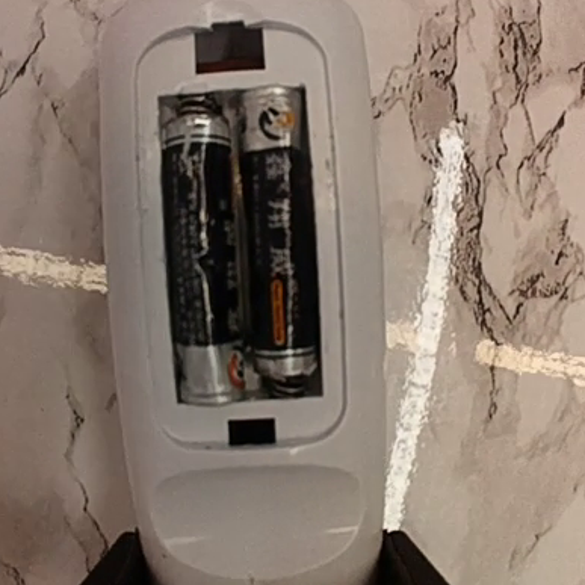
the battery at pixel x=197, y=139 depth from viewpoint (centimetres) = 7.0
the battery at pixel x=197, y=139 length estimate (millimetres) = 45
